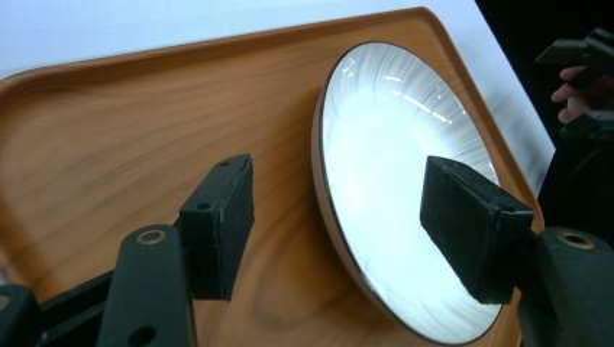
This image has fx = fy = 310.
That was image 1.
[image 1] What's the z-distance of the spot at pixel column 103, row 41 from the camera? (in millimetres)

Roughly 130mm.

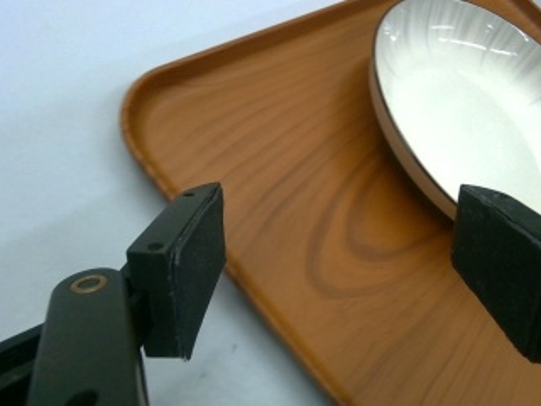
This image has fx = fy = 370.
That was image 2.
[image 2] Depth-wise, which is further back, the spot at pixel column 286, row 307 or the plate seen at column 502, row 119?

the plate seen at column 502, row 119

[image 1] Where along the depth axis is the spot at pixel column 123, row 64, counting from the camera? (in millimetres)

Estimated at 120mm.

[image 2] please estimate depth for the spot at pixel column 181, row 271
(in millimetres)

76mm or so.

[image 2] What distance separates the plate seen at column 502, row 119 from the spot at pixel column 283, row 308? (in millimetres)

My estimate is 206mm.

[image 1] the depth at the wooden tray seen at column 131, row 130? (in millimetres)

Close to 123mm.

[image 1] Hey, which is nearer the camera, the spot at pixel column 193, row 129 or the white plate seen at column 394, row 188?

Pretty sure it's the spot at pixel column 193, row 129.

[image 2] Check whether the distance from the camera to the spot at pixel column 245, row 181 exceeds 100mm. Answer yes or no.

Yes.

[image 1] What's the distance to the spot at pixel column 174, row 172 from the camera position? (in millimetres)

Roughly 129mm.

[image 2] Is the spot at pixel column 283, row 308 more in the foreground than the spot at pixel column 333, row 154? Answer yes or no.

Yes.

